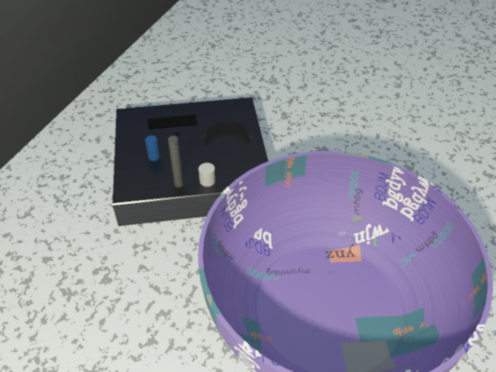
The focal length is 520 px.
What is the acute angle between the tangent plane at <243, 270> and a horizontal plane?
46 degrees
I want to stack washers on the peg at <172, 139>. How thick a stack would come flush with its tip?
5.9 centimeters
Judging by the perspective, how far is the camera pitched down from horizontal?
46 degrees
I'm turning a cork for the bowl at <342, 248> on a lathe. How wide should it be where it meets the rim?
20.9 centimeters
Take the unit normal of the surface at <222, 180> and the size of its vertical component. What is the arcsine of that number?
90 degrees
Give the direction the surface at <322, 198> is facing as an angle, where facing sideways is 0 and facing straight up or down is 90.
30 degrees
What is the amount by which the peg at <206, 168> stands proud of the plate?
1.7 centimeters
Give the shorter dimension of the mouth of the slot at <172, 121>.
1.9 centimeters
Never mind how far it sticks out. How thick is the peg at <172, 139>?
0.8 centimeters
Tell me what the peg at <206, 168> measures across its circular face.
1.5 centimeters
